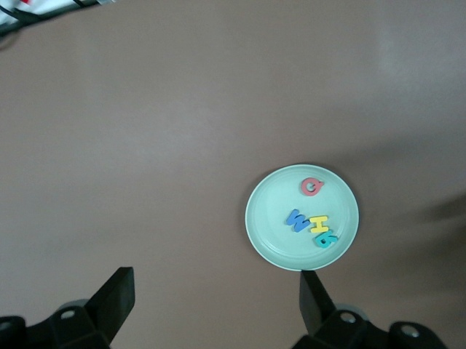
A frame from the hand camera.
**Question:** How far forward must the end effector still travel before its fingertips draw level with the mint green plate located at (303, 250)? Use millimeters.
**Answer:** 361 millimetres.

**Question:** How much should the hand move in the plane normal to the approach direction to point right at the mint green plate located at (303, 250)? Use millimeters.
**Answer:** Right by 138 millimetres, down by 108 millimetres.

